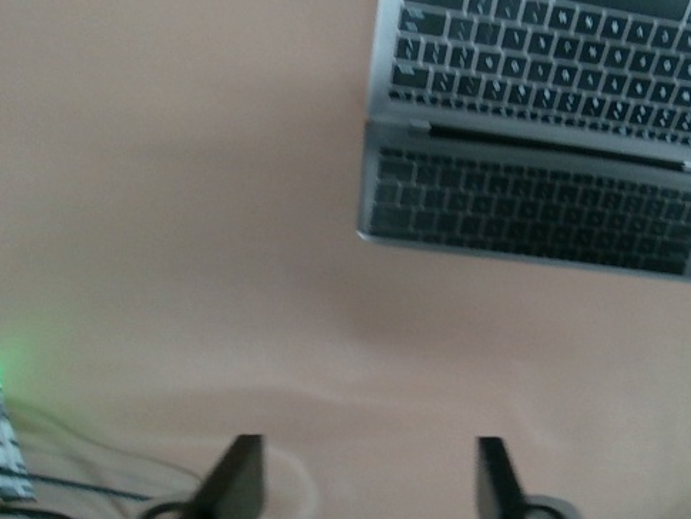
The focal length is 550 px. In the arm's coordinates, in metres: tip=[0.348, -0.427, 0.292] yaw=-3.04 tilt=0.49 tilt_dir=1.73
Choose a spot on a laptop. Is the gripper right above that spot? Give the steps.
Laptop: at (582, 62)
Going straight down, the gripper lands at: (376, 123)
Error right in the image ≈ 0.147 m
Error up in the image ≈ 0.041 m
Image right, in the arm's axes = (cos(yaw), sin(yaw)) = (cos(-3.04), sin(-3.04)) = (-0.995, -0.101)
Image up, in the arm's axes = (-sin(yaw), cos(yaw)) = (0.101, -0.995)
Move = error right * image right + error up * image up = 0.147 * (-0.995, -0.101) + 0.041 * (0.101, -0.995) = (-0.142, -0.056) m
Goal = tip + move = (0.348, -0.427) + (-0.142, -0.056) = (0.206, -0.483) m
Length of the move = sqrt((-0.142)^2 + (-0.056)^2) = 0.153 m
Lined up (within 0.02 m)? 0.153 >= 0.02, so no
